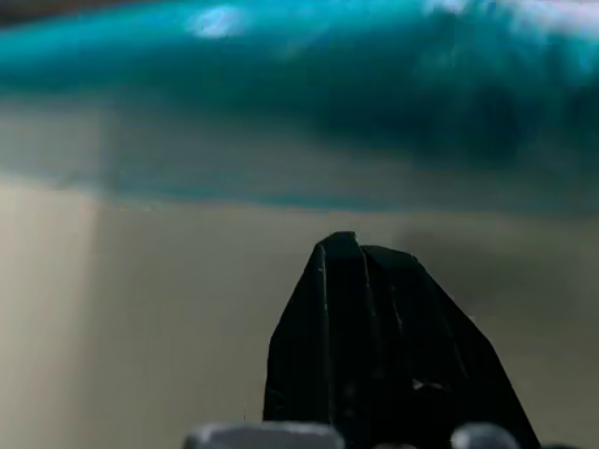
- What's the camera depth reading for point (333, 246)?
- By my estimate, point (333, 246) is 3.1 in from the camera.
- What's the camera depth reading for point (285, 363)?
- By my estimate, point (285, 363) is 2.6 in from the camera.
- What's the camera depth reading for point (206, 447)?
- By my estimate, point (206, 447) is 1.9 in from the camera.
